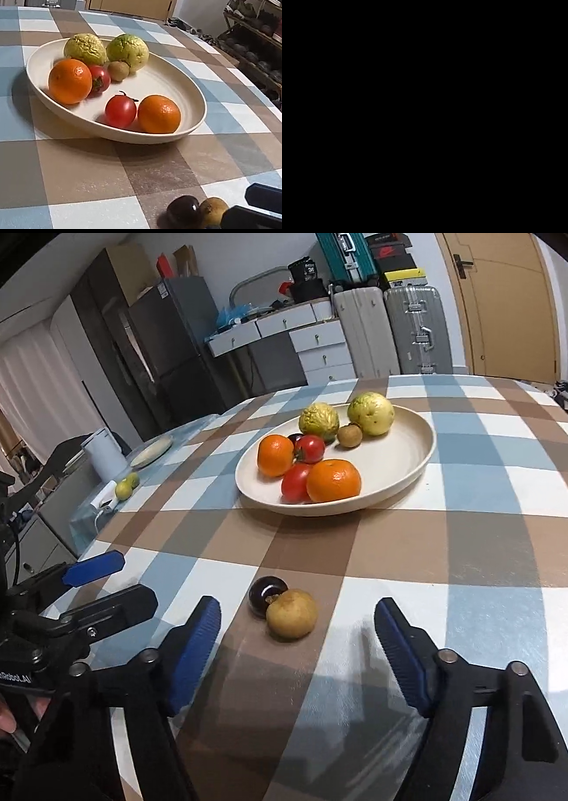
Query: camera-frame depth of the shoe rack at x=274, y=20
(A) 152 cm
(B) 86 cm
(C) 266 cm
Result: (A)
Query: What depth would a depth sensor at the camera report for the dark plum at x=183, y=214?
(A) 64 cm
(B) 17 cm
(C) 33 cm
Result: (B)
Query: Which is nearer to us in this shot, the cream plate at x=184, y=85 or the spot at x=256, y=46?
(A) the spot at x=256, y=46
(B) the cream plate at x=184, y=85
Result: (B)
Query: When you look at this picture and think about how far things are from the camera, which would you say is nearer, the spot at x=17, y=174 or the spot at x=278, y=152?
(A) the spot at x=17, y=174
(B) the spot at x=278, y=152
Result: (A)
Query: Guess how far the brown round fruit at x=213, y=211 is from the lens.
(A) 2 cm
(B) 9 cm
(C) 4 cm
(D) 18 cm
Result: (D)
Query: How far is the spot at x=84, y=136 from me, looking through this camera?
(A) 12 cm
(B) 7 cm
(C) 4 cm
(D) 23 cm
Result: (D)
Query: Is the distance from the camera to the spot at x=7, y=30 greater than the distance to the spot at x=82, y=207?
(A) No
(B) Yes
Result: (B)
